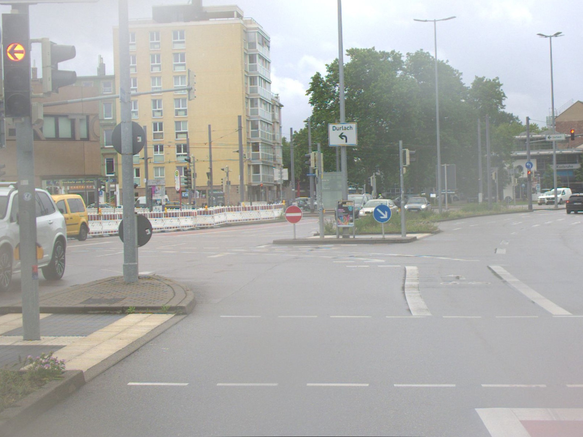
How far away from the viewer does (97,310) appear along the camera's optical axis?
53.4ft

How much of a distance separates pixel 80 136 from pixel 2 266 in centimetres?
4552

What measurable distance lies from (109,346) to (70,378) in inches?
123

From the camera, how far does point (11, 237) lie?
21.1 m

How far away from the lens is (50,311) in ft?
53.4

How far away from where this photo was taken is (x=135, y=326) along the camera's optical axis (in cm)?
1474

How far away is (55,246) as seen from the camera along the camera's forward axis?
22838 mm

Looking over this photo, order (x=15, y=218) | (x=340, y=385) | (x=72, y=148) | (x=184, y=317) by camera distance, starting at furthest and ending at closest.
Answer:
1. (x=72, y=148)
2. (x=15, y=218)
3. (x=184, y=317)
4. (x=340, y=385)

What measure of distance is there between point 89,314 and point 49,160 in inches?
1941

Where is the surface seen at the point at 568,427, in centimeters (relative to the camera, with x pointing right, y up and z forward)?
(187, -140, 839)

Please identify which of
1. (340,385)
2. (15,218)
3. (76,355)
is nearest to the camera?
(340,385)

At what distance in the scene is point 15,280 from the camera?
2120 cm

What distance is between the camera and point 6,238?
20.9m

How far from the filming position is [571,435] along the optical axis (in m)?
7.97

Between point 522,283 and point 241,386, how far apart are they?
1257 centimetres

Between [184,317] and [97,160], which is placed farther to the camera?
[97,160]

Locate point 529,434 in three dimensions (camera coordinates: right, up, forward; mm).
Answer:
(1549, -1399, 8114)

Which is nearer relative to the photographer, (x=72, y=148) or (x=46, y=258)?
(x=46, y=258)

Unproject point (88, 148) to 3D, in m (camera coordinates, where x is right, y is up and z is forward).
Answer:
(-10.66, 3.65, 65.74)

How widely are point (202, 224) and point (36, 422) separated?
61217mm

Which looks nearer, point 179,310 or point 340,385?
point 340,385

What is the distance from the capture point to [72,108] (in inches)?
2566

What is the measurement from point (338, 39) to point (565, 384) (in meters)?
31.8
